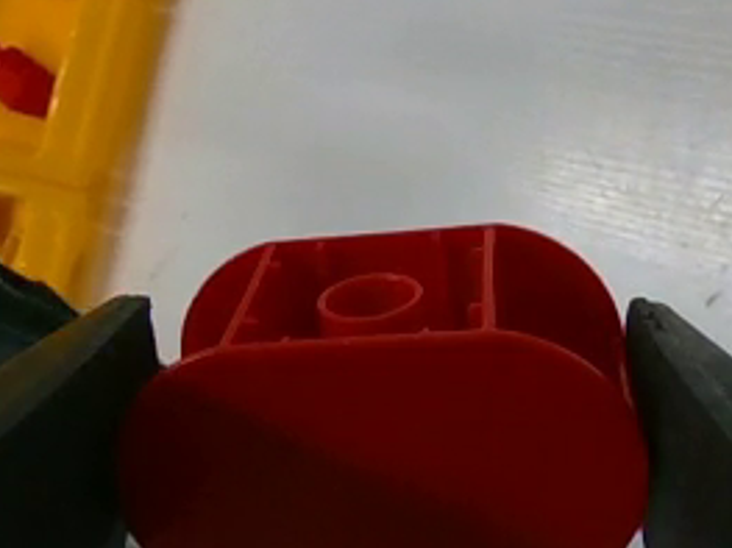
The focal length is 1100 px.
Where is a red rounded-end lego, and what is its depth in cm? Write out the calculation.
Position in the image: (377, 463)
Edge pixels: (120, 451), (636, 409)
Size in the image = sqrt((636 - 120)^2 + (451 - 409)^2) = 518 px
Real size: about 5.9 cm
Distance from the camera = focal length * real size / size in the image = 1100 * 5.9 / 518 = 12.5 cm
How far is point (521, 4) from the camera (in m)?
0.460
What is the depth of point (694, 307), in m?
0.397
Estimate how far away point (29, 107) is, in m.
0.614
